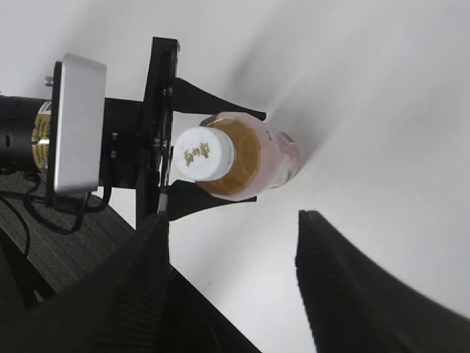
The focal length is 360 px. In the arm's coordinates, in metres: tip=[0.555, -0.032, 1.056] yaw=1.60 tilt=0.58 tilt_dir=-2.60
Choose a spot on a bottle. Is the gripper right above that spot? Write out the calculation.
Bottle: pixel (257, 157)
Going straight down, the gripper lands at: (307, 205)
Error right in the image ≈ -0.020 m
Error up in the image ≈ 0.039 m
Image right, in the arm's axes = (cos(yaw), sin(yaw)) = (cos(1.60), sin(1.60)) = (-0.029, 1.000)
Image up, in the arm's axes = (-sin(yaw), cos(yaw)) = (-1.000, -0.029)
Move = error right × image right + error up × image up = -0.020 × (-0.029, 1.000) + 0.039 × (-1.000, -0.029) = (-0.038, -0.021) m
New position = tip + move = (0.555, -0.032) + (-0.038, -0.021) = (0.517, -0.053) m
Distance to move = √((-0.038)² + (-0.021)²) = 0.043 m
Lined up (within 0.02 m)? 0.043 ≥ 0.02, so no
